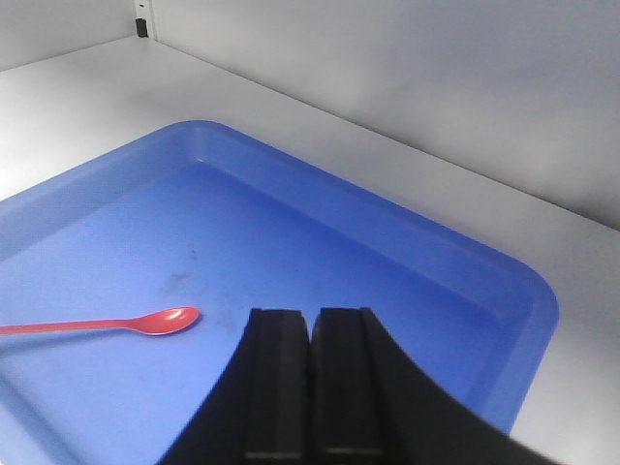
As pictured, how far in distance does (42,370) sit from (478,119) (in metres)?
0.372

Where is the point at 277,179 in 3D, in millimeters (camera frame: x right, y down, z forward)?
(-25, -30, 378)

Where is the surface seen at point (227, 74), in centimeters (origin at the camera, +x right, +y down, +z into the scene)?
(-9.8, -17.2, 57.4)

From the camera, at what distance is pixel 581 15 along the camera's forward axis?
340 millimetres

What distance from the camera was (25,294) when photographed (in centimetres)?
29.2

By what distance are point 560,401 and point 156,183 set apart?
315 mm

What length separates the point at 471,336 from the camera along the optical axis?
28.8cm

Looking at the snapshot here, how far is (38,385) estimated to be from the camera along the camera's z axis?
0.813ft

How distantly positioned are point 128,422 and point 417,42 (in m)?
0.367

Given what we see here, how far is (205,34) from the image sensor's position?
0.586m

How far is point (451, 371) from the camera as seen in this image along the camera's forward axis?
26.9 cm

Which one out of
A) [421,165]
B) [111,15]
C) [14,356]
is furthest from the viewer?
[111,15]

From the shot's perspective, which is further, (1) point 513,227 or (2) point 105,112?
(2) point 105,112

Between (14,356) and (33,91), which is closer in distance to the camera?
(14,356)

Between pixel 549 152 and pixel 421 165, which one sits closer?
pixel 549 152

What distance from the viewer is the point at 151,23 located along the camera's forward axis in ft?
2.088

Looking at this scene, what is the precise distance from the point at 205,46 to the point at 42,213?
1.136 ft

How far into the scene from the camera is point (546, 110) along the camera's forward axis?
0.384m

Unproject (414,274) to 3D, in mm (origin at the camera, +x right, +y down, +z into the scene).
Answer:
(71, 39, 326)

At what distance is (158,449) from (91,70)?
1.536ft

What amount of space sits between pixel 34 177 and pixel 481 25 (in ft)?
1.241

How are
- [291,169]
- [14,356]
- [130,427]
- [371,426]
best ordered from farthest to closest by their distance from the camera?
[291,169] → [14,356] → [130,427] → [371,426]

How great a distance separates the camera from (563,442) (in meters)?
0.245
